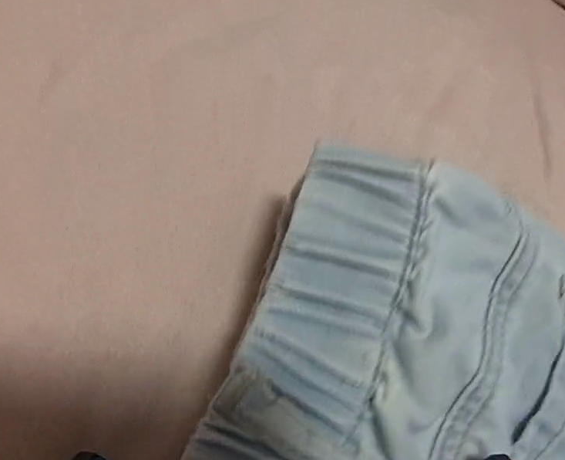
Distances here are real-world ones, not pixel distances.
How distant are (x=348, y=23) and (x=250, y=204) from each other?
0.16 meters

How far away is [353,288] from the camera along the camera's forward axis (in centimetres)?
10.5

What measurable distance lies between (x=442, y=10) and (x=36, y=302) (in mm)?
341

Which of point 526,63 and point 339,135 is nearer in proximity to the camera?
point 339,135

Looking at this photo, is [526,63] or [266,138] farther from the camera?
[526,63]

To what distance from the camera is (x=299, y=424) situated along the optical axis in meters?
0.09

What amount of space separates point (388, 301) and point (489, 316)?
35 mm

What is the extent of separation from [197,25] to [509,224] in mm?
170

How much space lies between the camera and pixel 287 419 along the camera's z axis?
0.278 feet

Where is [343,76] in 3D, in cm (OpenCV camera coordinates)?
(2.8, -7.5, 21.9)

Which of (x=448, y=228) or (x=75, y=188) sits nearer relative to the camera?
(x=448, y=228)

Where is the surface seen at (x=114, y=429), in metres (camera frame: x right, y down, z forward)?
(-0.042, 0.047, 0.103)

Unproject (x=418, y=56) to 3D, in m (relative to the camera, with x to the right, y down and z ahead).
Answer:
(0.077, -0.104, 0.258)

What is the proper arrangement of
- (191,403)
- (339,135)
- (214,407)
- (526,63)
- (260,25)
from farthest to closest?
(526,63) > (260,25) > (339,135) > (191,403) > (214,407)

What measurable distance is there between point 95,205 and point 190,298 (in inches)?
1.71

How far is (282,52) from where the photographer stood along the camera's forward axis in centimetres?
21.7

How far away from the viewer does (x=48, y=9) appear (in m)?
0.20

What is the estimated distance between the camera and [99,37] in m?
0.19

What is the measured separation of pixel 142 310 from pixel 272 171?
6.9cm

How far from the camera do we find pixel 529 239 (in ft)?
0.43

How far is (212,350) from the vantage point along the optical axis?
12.2 cm

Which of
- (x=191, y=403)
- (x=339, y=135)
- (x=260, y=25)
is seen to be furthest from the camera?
(x=260, y=25)

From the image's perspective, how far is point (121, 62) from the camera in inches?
7.27
